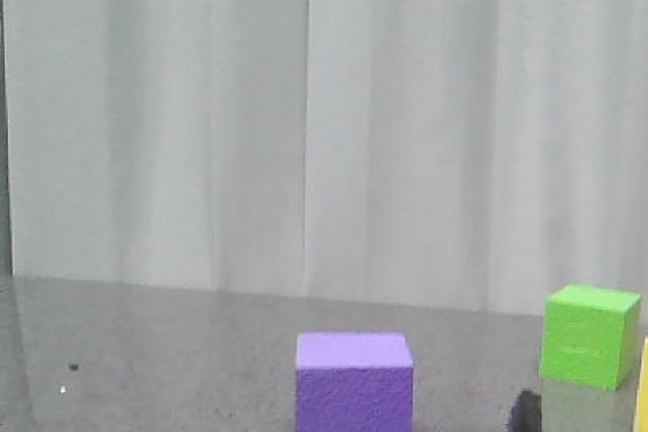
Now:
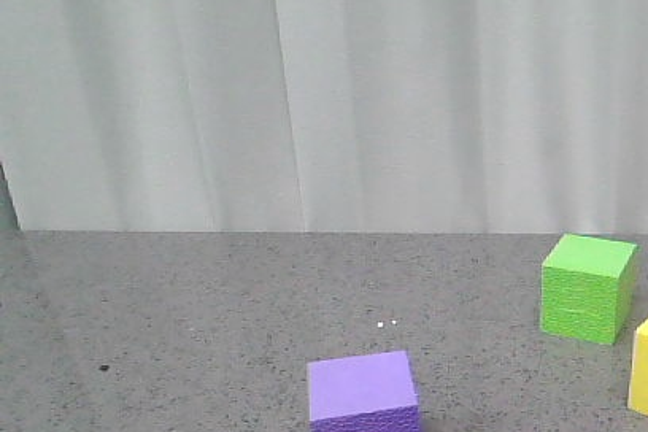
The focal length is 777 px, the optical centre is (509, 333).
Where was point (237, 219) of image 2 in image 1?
[236, 279]
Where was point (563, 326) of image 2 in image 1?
[563, 368]
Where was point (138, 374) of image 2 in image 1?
[110, 374]
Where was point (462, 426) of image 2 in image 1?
out of view
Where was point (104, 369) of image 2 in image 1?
[73, 368]
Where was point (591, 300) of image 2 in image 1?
[595, 338]
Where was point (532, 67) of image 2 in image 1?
[544, 149]
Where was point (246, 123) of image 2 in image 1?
[262, 182]
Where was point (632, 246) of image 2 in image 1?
[637, 296]
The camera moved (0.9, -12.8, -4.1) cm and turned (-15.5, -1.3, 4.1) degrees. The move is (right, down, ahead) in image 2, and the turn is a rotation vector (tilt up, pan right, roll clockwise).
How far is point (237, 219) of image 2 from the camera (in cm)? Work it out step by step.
In image 1: (236, 279)
Lens distortion: small
Without the rotation = (236, 279) rotated by (15.5, 1.3, -4.1) degrees = (230, 80)
Disparity in y = 80 - 219 = -139 px
Pixels from centre = 80 - 333 = -253 px
Depth = (focal length * move down - pixels from centre * move ahead) / disparity = (777 * (-12.8) - (-253) * (-4.1)) / (-139) = (-9945.6 - 1037.3) / (-139) = -10982.9 / (-139) = 79.0 cm
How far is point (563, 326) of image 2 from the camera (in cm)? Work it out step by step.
In image 1: (563, 368)
Lens distortion: small
Without the rotation = (563, 368) rotated by (15.5, 1.3, -4.1) degrees = (577, 150)
Disparity in y = 150 - 326 = -176 px
Pixels from centre = 150 - 333 = -183 px
Depth = (focal length * move down - pixels from centre * move ahead) / disparity = (777 * (-12.8) - (-183) * (-4.1)) / (-176) = (-9945.6 - 750.3) / (-176) = -10695.9 / (-176) = 60.8 cm
